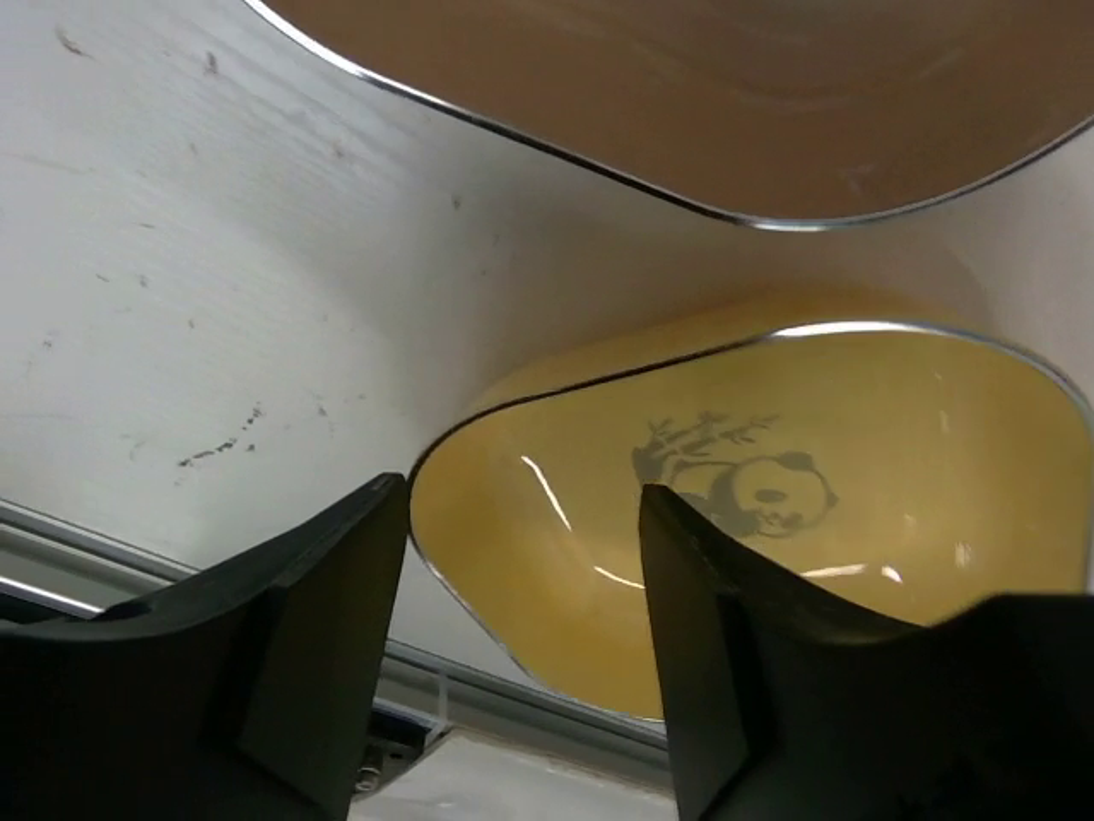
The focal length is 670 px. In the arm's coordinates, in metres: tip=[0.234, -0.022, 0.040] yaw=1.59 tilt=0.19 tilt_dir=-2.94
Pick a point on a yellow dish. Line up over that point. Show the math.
Yellow dish: pixel (898, 460)
Going straight down, the gripper lands at: (528, 411)
Gap right in the image ≈ 0.094 m
Gap up in the image ≈ -0.008 m
Image right, in the arm's axes = (cos(yaw), sin(yaw)) = (cos(1.59), sin(1.59)) = (-0.019, 1.000)
Image up, in the arm's axes = (-sin(yaw), cos(yaw)) = (-1.000, -0.019)
Move = gap right × image right + gap up × image up = 0.094 × (-0.019, 1.000) + (-0.008) × (-1.000, -0.019) = (0.006, 0.094) m
Goal = tip + move = (0.234, -0.022) + (0.006, 0.094) = (0.240, 0.072) m
Length of the move = √(0.006² + 0.094²) = 0.094 m
Lined up before moving (within 0.02 m)? 0.094 ≥ 0.02, so no
